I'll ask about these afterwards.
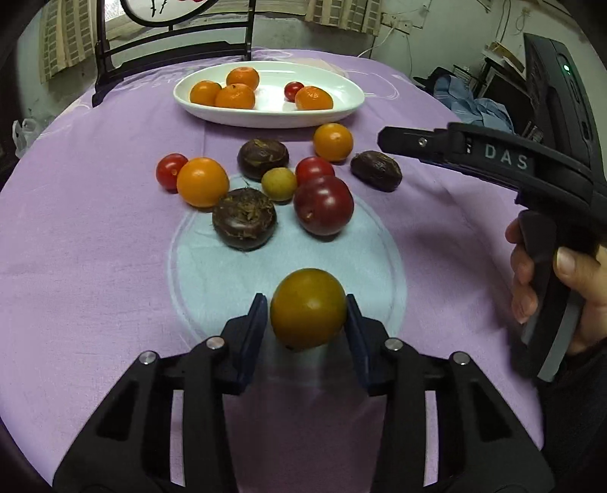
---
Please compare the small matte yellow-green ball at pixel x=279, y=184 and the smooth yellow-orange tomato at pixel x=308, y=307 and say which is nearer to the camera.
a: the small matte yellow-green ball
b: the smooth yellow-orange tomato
b: the smooth yellow-orange tomato
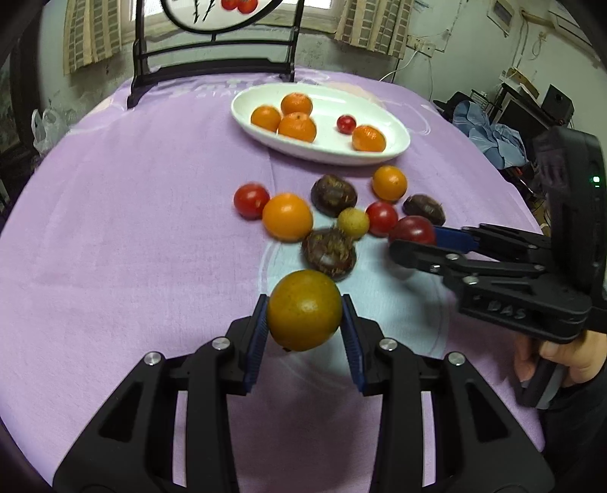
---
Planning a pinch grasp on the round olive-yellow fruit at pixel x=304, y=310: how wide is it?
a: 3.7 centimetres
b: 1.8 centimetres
a: 3.7 centimetres
